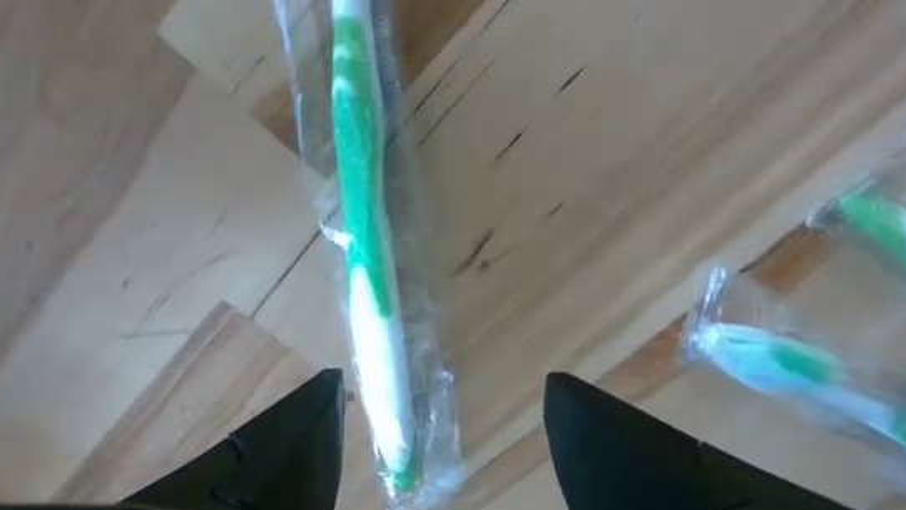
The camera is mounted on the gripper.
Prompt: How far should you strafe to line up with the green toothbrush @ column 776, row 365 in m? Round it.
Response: Right 0.09 metres.

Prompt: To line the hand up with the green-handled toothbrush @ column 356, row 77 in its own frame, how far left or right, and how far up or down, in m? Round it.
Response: Left 0.02 metres; up 0.06 metres.

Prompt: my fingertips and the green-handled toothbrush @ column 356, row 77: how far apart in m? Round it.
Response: 0.07 metres.

